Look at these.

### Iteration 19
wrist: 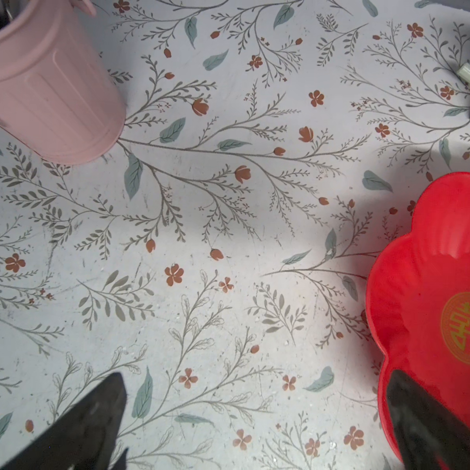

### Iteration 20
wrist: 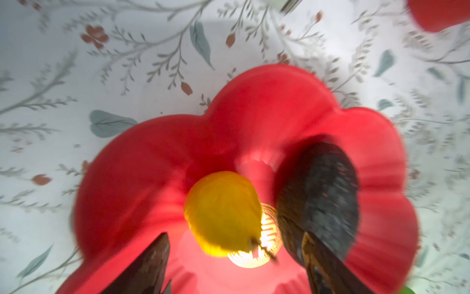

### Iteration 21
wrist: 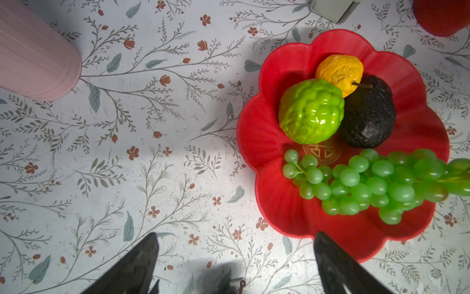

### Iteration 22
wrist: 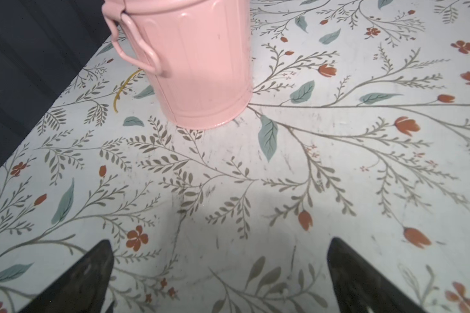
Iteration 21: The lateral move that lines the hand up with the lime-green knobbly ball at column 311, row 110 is 8.3 cm right.
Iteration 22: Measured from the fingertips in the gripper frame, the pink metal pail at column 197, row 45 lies 1.1 cm left, 7.1 cm up and 7.3 cm forward.
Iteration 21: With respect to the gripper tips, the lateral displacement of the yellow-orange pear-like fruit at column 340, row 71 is 12.5 cm right.
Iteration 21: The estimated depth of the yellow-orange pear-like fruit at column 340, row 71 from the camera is 19.2 cm.
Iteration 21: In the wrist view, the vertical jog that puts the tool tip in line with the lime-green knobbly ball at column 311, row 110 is 4.2 cm up.
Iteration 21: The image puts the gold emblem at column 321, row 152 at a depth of 23.8 cm.
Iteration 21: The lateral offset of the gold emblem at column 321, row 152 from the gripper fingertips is 12.7 cm right.
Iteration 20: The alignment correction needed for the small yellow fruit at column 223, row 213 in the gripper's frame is 0.6 cm left and 1.0 cm up.
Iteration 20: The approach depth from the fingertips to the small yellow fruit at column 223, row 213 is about 1.0 cm.
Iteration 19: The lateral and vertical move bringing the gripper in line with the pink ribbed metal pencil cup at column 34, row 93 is 13.0 cm left and 8.8 cm up.
